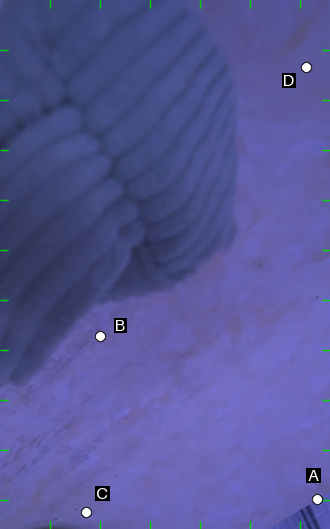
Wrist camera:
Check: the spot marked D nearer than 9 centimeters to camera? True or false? false
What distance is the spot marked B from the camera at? 23.8 centimeters
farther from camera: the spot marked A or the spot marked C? the spot marked A
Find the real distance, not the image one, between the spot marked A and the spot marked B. 31.9 centimeters
